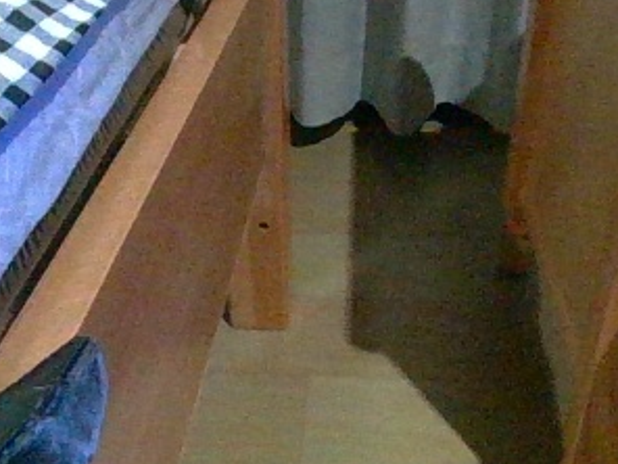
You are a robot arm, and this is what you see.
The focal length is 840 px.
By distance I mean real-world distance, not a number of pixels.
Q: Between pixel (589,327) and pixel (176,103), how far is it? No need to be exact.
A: Around 32 centimeters.
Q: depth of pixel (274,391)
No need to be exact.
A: Around 78 centimeters.
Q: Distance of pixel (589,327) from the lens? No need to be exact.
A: Around 55 centimeters.
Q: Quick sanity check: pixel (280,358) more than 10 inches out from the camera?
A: Yep.
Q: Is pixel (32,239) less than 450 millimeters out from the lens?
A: Yep.
